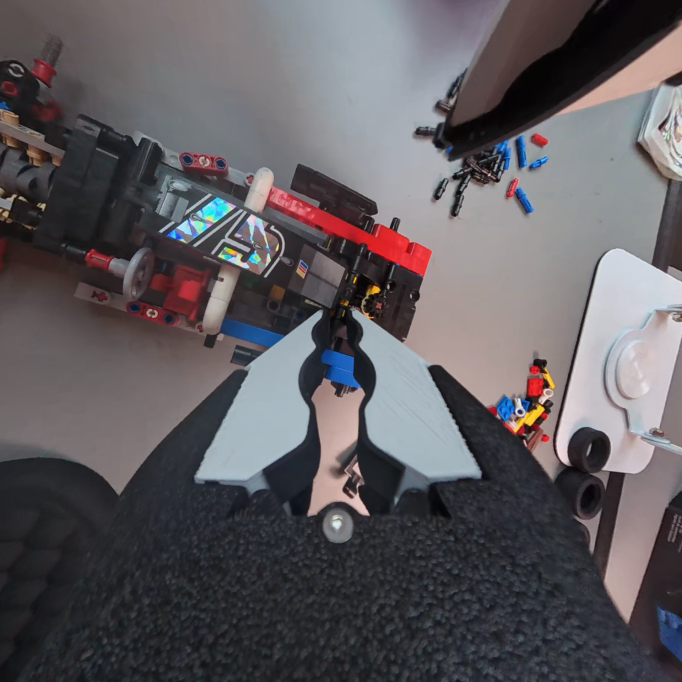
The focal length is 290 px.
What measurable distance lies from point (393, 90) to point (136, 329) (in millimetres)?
233

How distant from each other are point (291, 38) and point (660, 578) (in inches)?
25.81

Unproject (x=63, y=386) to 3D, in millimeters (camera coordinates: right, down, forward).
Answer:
(-150, 25, 155)

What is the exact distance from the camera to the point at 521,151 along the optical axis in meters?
0.238

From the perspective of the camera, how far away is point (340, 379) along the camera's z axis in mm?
155

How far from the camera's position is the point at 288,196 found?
13.9 centimetres

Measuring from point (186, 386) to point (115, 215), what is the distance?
0.327ft

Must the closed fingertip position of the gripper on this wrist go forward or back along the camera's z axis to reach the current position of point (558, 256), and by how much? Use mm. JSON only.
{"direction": "forward", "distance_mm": 115}

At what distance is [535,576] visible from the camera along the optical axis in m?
0.046

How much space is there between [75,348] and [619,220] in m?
0.466

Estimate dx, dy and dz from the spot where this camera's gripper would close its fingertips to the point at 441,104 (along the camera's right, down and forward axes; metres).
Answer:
(0.074, -0.160, 0.058)

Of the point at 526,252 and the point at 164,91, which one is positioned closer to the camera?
the point at 164,91

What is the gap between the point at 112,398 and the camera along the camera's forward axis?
0.163 metres

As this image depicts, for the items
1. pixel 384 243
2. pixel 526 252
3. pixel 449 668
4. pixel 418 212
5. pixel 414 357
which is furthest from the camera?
pixel 526 252

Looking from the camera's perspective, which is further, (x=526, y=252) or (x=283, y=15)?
(x=526, y=252)

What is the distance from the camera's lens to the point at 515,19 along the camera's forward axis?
0.085 meters

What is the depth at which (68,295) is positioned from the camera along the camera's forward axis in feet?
0.500

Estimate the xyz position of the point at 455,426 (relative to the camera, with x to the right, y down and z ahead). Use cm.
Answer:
(3.0, 2.2, 7.6)

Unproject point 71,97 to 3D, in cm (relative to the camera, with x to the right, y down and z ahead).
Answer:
(-13.7, -12.4, 14.6)

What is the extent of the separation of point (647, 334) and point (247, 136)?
1.400 ft

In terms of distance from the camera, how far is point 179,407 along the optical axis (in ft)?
0.573

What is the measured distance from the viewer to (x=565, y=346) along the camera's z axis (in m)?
0.281

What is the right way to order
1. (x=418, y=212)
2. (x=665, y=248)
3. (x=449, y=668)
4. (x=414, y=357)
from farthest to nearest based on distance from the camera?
(x=665, y=248)
(x=418, y=212)
(x=414, y=357)
(x=449, y=668)

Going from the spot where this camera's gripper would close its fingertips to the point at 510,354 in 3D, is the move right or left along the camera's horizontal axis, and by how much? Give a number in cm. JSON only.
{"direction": "right", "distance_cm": 15.3}

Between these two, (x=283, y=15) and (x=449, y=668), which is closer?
(x=449, y=668)

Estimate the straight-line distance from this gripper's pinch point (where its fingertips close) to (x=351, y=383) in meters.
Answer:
0.039

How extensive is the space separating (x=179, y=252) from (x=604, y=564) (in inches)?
20.52
